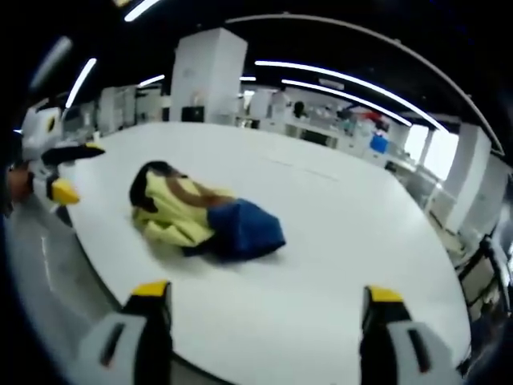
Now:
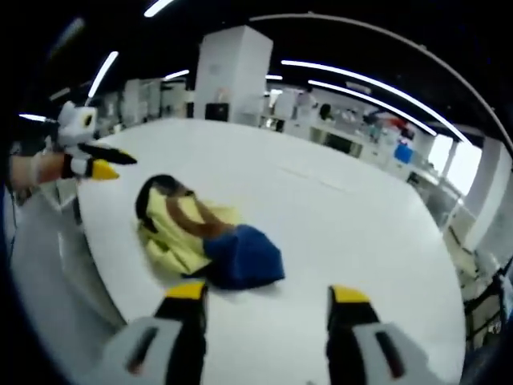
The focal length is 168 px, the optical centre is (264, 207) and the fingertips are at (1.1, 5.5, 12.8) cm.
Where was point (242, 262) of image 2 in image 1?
[245, 231]
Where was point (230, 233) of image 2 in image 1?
[232, 202]
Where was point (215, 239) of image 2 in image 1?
[218, 209]
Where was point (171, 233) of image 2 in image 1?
[174, 208]
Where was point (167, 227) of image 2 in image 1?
[169, 203]
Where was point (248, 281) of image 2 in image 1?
[252, 250]
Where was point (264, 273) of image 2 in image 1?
[267, 240]
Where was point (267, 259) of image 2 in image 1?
[268, 226]
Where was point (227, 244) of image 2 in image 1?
[229, 215]
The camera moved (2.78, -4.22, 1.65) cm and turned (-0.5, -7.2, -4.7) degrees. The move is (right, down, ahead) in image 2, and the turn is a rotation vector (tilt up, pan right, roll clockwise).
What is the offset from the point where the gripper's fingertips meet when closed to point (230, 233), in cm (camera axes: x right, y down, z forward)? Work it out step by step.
In image 1: (232, 202)
Lens distortion: small
With the camera's turn undone = (232, 202) rotated by (0.5, 7.2, 4.7) degrees = (254, 199)
Disparity in y = 199 - 233 = -34 px
Pixels from centre = 199 - 207 = -8 px
Depth = (focal length * move down - pixels from centre * move ahead) / disparity = (168 * (-4.22) - (-8) * 1.65) / (-34) = (-708.96 - (-13.2)) / (-34) = -695.76 / (-34) = 20.5 cm
Right of the camera = (x - centre x) * depth / focal length = (230 - 264) * 20.5 / 168 = -4.1 cm
Down from the camera = (y - centre y) * depth / focal length = (233 - 207) * 20.5 / 168 = 3.2 cm
Offset = (right, down, depth) - fingertips = (-4.1, 3.2, 20.5) - (1.1, 5.5, 12.8) = (-5.2, -2.3, 7.7) cm
Between the fingers? no
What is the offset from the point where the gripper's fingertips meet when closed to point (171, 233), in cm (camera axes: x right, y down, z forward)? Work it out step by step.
In image 1: (174, 208)
Lens distortion: too large to triangulate
Estimated depth: about 19.1 cm
Right of the camera: about -11.8 cm
Down from the camera: about 3.3 cm
Offset = (right, down, depth) - fingertips = (-11.8, 3.3, 19.1) - (1.1, 5.5, 12.8) = (-12.9, -2.2, 6.3) cm
Between the fingers? no
